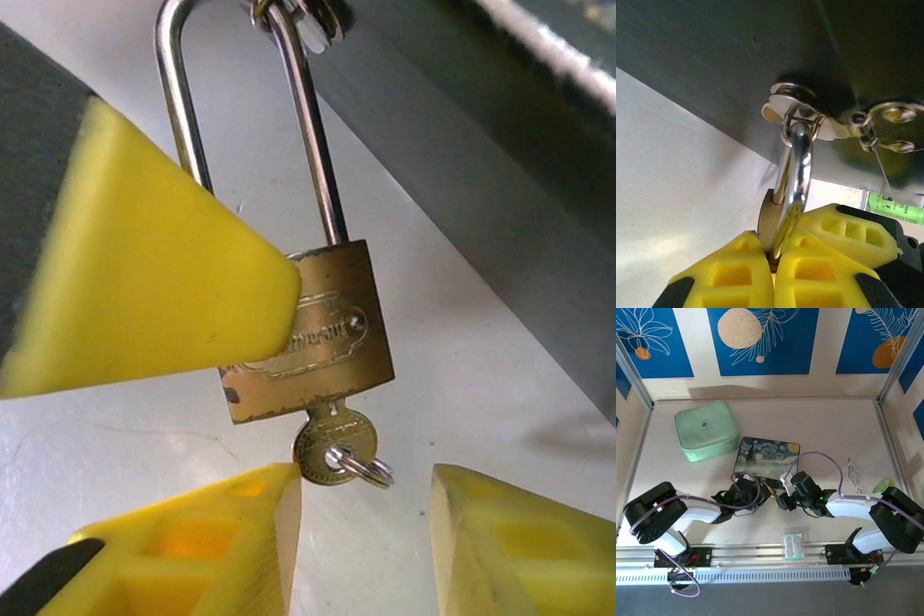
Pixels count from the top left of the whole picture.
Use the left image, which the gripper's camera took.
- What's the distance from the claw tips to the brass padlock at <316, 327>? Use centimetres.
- about 3.3 cm
